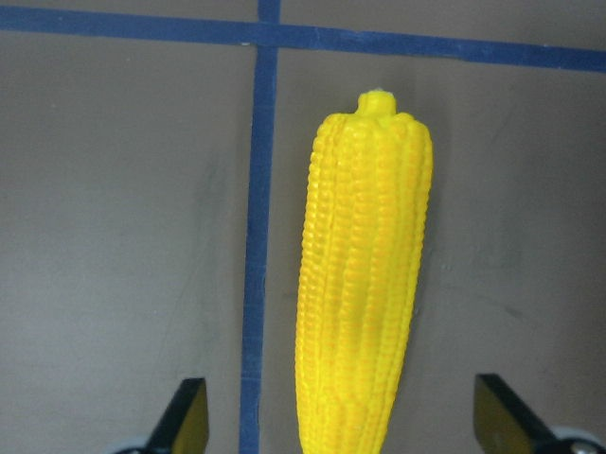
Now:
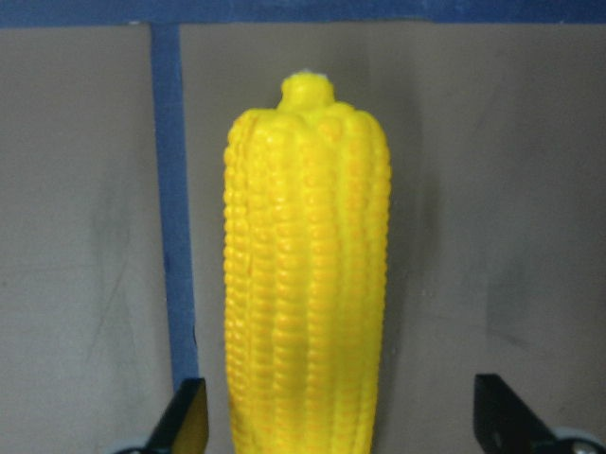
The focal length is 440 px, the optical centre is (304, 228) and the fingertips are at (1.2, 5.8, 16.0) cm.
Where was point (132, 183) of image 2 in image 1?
[229, 163]
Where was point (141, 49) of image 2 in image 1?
[248, 63]
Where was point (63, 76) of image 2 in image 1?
[187, 78]
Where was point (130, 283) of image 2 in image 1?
[219, 241]
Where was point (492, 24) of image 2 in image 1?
[508, 65]
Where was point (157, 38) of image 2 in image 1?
[261, 56]
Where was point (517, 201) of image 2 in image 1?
[519, 201]
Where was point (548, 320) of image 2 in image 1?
[538, 296]
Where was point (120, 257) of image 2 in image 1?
[214, 221]
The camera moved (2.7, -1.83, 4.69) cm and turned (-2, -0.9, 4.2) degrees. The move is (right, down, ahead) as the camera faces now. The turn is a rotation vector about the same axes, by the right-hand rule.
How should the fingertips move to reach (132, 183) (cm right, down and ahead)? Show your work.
Same point in image 1: (229, 163)
Lens distortion: small
With the camera's turn undone = (229, 163) rotated by (2, 0.9, -4.2) degrees = (231, 153)
Shift in x = 231 − 132 = 99 px
Pixels from centre = 231 − 304 = -73 px
Depth = (focal length × move right − pixels from centre × move ahead) / shift = (440 × 2.7 − (-73) × 4.69) / 99 = (1188 − (-342.37)) / 99 = 1530.37 / 99 = 15.5 cm
Right of the camera = (x − centre x) × depth / focal length = (132 − 304) × 15.5 / 440 = -6.1 cm
Down from the camera = (y − centre y) × depth / focal length = (183 − 228) × 15.5 / 440 = -1.6 cm
From the fingertips = (right, down, depth) − fingertips = (-6.1, -1.6, 15.5) − (1.2, 5.8, 16.0) = (-7.3, -7.4, -0.5) cm
If I closed now, would that point be between the fingertips? no
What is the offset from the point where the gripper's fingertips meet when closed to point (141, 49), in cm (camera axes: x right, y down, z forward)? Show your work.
Same point in image 1: (248, 63)
Lens distortion: small
With the camera's turn undone = (248, 63) rotated by (2, 0.9, -4.2) degrees = (242, 50)
Shift in x = 242 − 141 = 101 px
Pixels from centre = 242 − 304 = -62 px
Depth = (focal length × move right − pixels from centre × move ahead) / shift = (440 × 2.7 − (-62) × 4.69) / 101 = (1188 − (-290.78)) / 101 = 1478.78 / 101 = 14.6 cm
Right of the camera = (x − centre x) × depth / focal length = (141 − 304) × 14.6 / 440 = -5.4 cm
Down from the camera = (y − centre y) × depth / focal length = (49 − 228) × 14.6 / 440 = -5.9 cm
From the fingertips = (right, down, depth) − fingertips = (-5.4, -5.9, 14.6) − (1.2, 5.8, 16.0) = (-6.6, -11.7, -1.4) cm
If I closed now, would that point be between the fingertips? no
